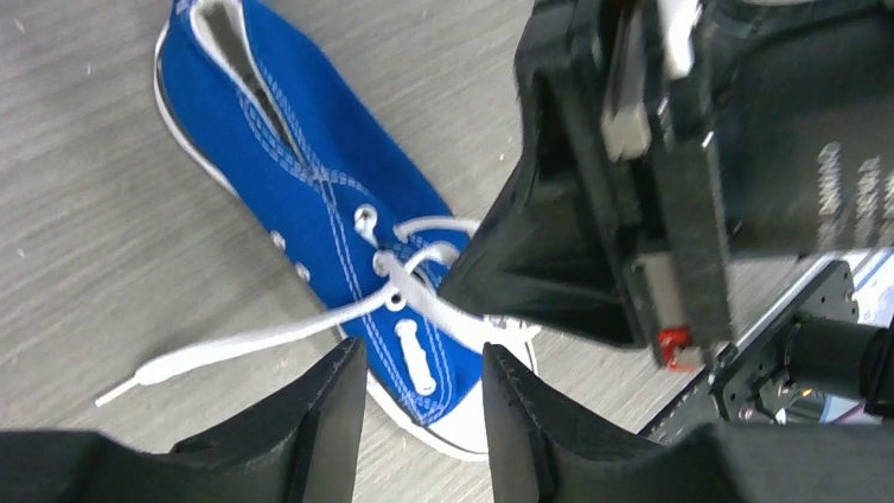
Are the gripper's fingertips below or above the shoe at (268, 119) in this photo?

below

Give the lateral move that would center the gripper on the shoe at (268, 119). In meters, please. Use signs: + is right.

-0.054

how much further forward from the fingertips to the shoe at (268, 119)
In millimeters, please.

80

